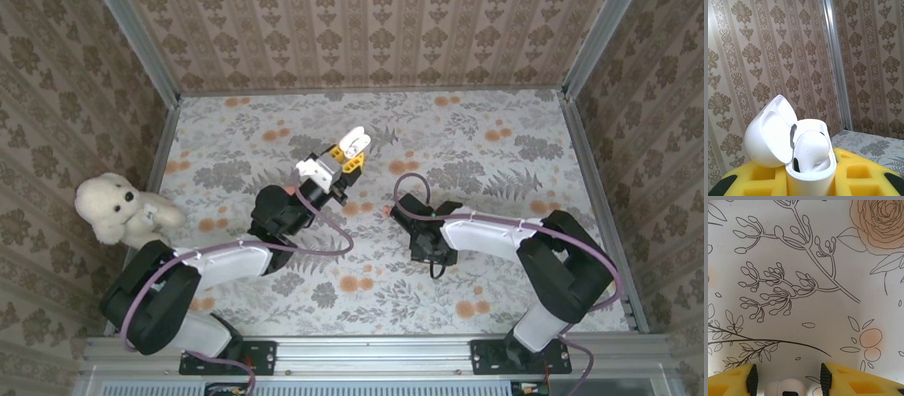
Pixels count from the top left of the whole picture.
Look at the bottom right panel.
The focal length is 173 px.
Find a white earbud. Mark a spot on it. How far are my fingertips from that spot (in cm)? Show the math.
Where the fingertips would meet: at (789, 371), depth: about 9.3 cm
White earbud: at (785, 394), depth: about 8.5 cm
Forward = object depth - fingertip depth = 8.5 - 9.3 = -0.8 cm
Right of the fingertips: about -0.2 cm
Down from the fingertips: about 0.9 cm
Straight-line distance = sqrt(forward^2 + right^2 + down^2) = sqrt((-0.8)^2 + (-0.2)^2 + 0.9^2) = 1.2 cm
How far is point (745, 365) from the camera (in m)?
0.087
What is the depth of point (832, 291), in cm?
8.7
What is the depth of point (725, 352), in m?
0.090
